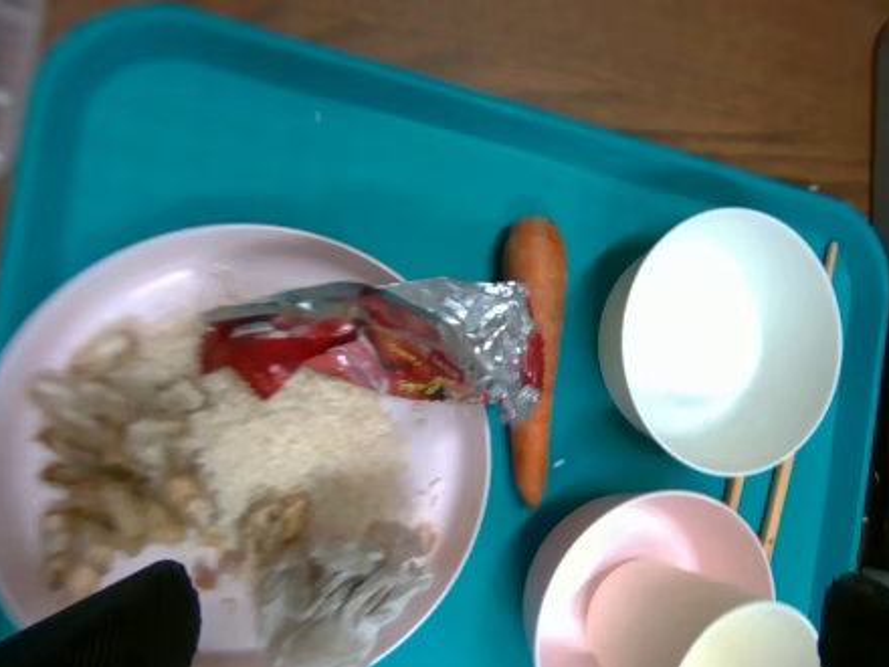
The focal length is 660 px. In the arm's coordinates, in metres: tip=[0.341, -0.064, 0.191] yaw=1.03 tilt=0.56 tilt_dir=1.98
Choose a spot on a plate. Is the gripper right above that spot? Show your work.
Plate: at (207, 265)
Going straight down, the gripper lands at: (353, 440)
Error right in the image ≈ -0.056 m
Error up in the image ≈ 0.069 m
Image right, in the arm's axes = (cos(yaw), sin(yaw)) = (cos(1.03), sin(1.03)) = (0.515, 0.857)
Image up, in the arm's axes = (-sin(yaw), cos(yaw)) = (-0.857, 0.515)
Move = error right × image right + error up × image up = -0.056 × (0.515, 0.857) + 0.069 × (-0.857, 0.515) = (-0.088, -0.012) m
New position = tip + move = (0.341, -0.064) + (-0.088, -0.012) = (0.253, -0.076) m
Length of the move = √((-0.088)² + (-0.012)²) = 0.089 m
Lined up (within 0.02 m)? 0.089 ≥ 0.02, so no
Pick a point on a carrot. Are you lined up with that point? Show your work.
Carrot: at (534, 265)
Going straight down, the gripper lands at: (353, 440)
Error right in the image ≈ 0.072 m
Error up in the image ≈ 0.074 m
Image right, in the arm's axes = (cos(yaw), sin(yaw)) = (cos(1.03), sin(1.03)) = (0.515, 0.857)
Image up, in the arm's axes = (-sin(yaw), cos(yaw)) = (-0.857, 0.515)
Move = error right × image right + error up × image up = 0.072 × (0.515, 0.857) + 0.074 × (-0.857, 0.515) = (-0.026, 0.100) m
New position = tip + move = (0.341, -0.064) + (-0.026, 0.100) = (0.315, 0.036) m
Length of the move = √((-0.026)² + 0.100²) = 0.103 m
Lined up (within 0.02 m)? 0.103 ≥ 0.02, so no
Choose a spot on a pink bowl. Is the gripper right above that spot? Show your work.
Pink bowl: at (673, 526)
Going straight down, the gripper lands at: (353, 440)
Error right in the image ≈ 0.148 m
Error up in the image ≈ -0.045 m
Image right, in the arm's axes = (cos(yaw), sin(yaw)) = (cos(1.03), sin(1.03)) = (0.515, 0.857)
Image up, in the arm's axes = (-sin(yaw), cos(yaw)) = (-0.857, 0.515)
Move = error right × image right + error up × image up = 0.148 × (0.515, 0.857) + (-0.045) × (-0.857, 0.515) = (0.115, 0.104) m
New position = tip + move = (0.341, -0.064) + (0.115, 0.104) = (0.456, 0.040) m
Length of the move = √(0.115² + 0.104²) = 0.155 m
Lined up (within 0.02 m)? 0.155 ≥ 0.02, so no
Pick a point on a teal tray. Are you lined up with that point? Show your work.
Teal tray: at (211, 122)
Going straight down, the gripper lands at: (353, 440)
Error right in the image ≈ -0.056 m
Error up in the image ≈ 0.127 m
Image right, in the arm's axes = (cos(yaw), sin(yaw)) = (cos(1.03), sin(1.03)) = (0.515, 0.857)
Image up, in the arm's axes = (-sin(yaw), cos(yaw)) = (-0.857, 0.515)
Move = error right × image right + error up × image up = -0.056 × (0.515, 0.857) + 0.127 × (-0.857, 0.515) = (-0.138, 0.017) m
New position = tip + move = (0.341, -0.064) + (-0.138, 0.017) = (0.203, -0.047) m
Length of the move = √((-0.138)² + 0.017²) = 0.139 m
Lined up (within 0.02 m)? 0.139 ≥ 0.02, so no
